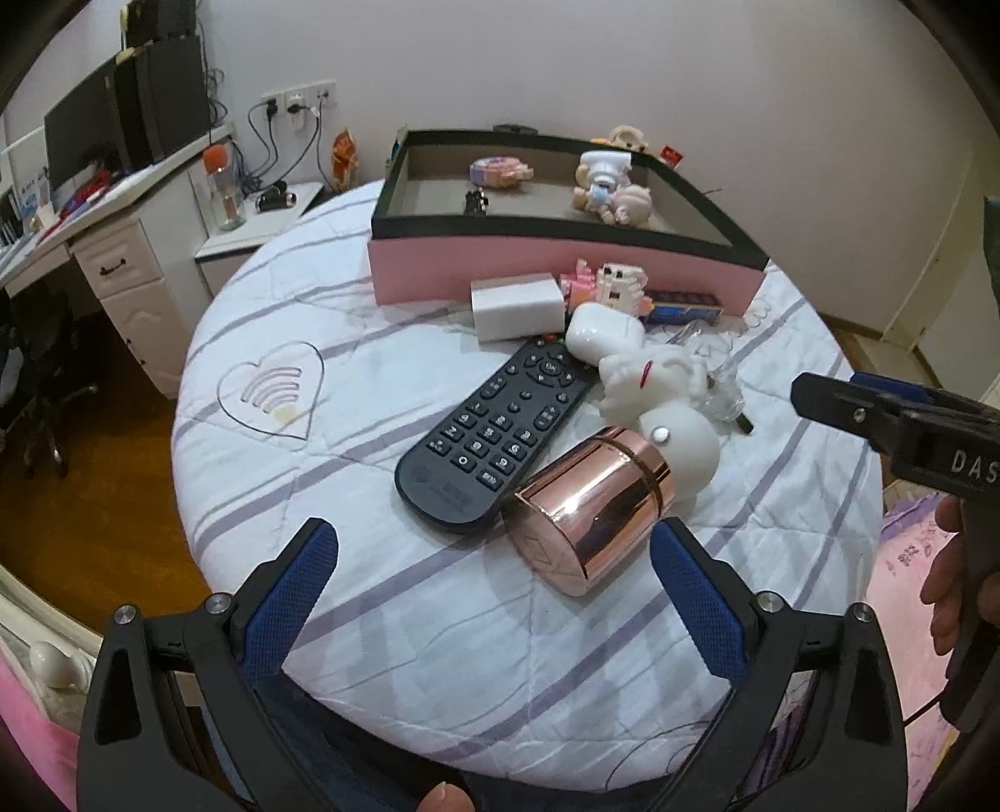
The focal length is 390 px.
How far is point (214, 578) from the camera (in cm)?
12.7
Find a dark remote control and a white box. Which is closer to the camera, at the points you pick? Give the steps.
Dark remote control: at (456, 478), depth ≈ 14.9 cm
White box: at (515, 305), depth ≈ 19.8 cm
Comparison: 14.9 < 19.8
Answer: dark remote control
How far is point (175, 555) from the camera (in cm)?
72.2
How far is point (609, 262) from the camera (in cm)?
21.7
